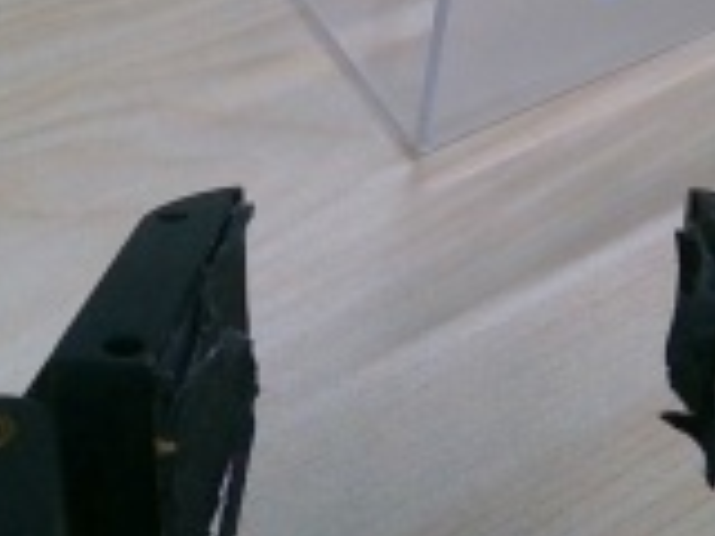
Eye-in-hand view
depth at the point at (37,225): 17.2 centimetres.
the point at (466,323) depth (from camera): 16.6 centimetres.
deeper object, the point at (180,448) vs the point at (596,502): The point at (596,502).
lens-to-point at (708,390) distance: 9.6 centimetres.
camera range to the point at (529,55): 17.4 centimetres.
